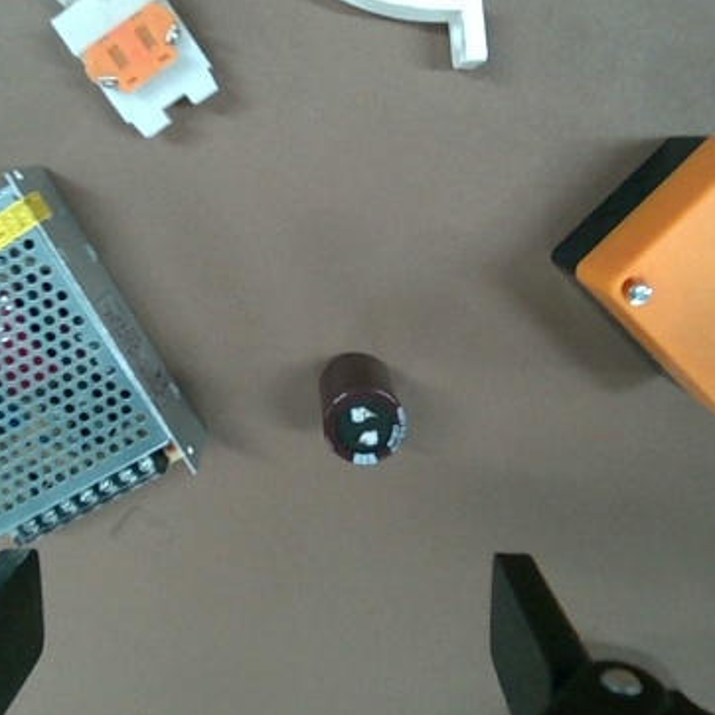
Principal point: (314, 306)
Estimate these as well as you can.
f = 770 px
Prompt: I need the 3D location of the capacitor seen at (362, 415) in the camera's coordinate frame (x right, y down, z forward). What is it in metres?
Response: (0.017, 0.039, 0.276)

